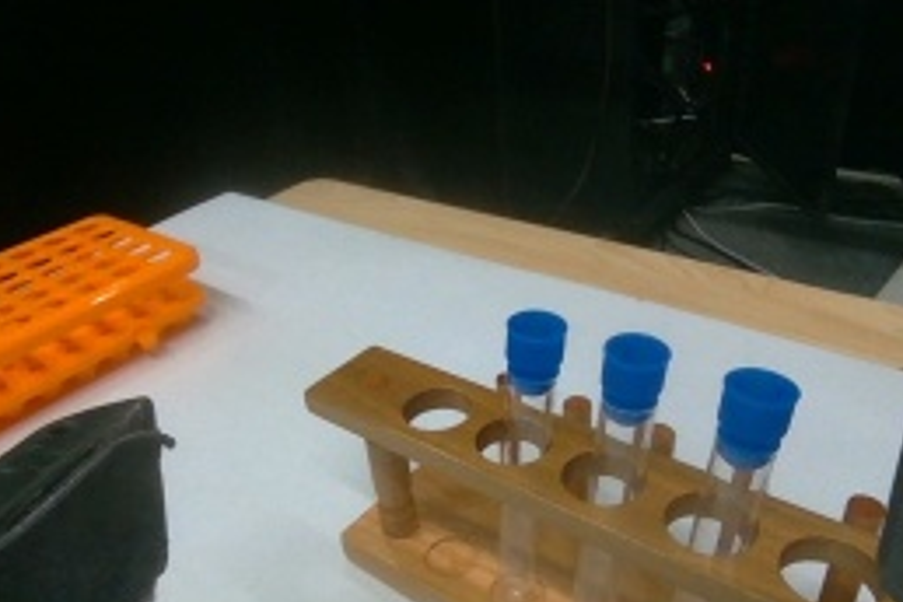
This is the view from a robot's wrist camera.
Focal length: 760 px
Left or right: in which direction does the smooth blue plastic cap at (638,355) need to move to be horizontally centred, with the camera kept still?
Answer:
left
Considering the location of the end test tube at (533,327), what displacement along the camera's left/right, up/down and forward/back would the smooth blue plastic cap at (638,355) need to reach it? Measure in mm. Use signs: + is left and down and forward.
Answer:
(24, -8, 16)
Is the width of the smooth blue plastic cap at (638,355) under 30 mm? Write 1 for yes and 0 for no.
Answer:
1
